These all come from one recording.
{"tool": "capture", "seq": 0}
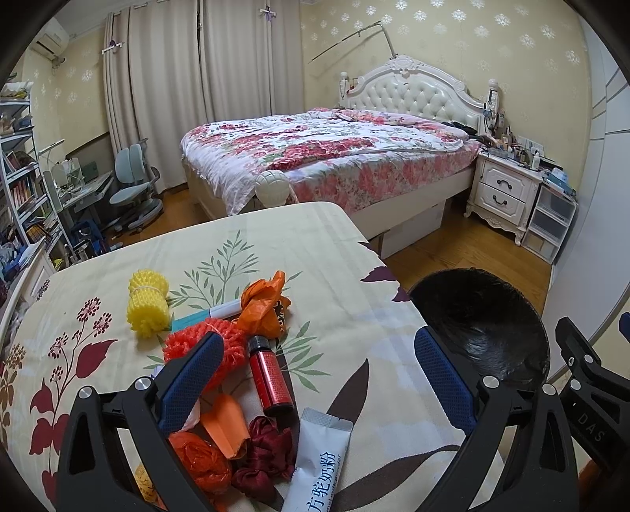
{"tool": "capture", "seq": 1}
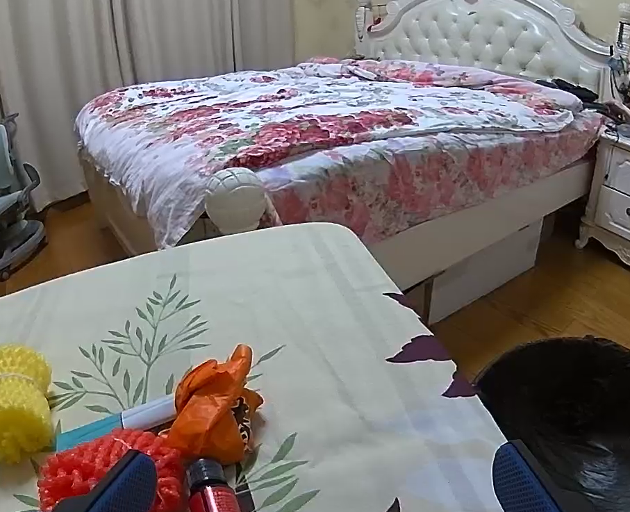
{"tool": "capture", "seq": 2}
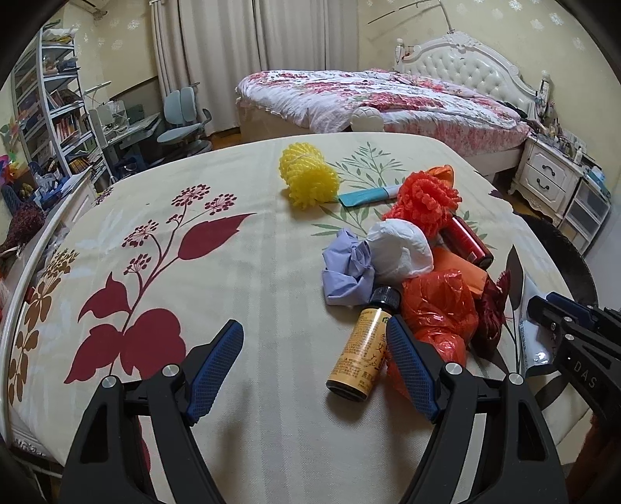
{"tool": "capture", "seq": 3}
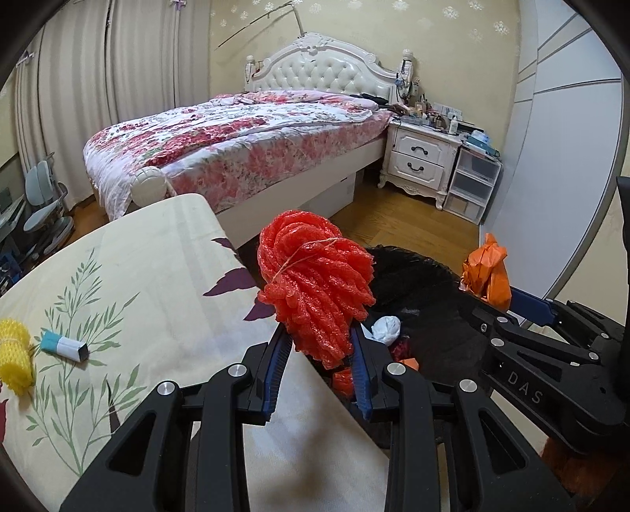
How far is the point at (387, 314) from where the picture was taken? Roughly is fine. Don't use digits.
thirty-eight centimetres
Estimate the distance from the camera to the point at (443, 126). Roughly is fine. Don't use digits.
one hundred forty-five centimetres
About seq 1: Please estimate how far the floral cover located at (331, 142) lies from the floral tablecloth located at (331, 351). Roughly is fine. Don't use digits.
fifty-eight centimetres
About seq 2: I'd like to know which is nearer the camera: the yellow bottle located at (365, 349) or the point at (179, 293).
the yellow bottle located at (365, 349)
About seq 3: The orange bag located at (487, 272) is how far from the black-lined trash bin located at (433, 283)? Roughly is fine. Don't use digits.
twenty-one centimetres
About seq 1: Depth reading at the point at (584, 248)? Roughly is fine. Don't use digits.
one hundred sixty-six centimetres
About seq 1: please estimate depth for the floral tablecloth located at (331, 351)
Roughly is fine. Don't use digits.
twenty-eight centimetres
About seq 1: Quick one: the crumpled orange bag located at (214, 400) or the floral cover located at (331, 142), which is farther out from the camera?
the floral cover
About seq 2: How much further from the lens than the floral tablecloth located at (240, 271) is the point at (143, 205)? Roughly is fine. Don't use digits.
ten centimetres
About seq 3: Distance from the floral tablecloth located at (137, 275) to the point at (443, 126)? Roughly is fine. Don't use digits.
two hundred one centimetres
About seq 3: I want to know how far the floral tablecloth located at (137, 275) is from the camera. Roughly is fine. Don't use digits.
nineteen centimetres
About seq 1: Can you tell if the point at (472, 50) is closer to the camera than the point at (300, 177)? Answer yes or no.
no
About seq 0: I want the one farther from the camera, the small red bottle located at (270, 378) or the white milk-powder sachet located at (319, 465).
the small red bottle
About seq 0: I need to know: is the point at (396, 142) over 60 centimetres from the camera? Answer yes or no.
yes
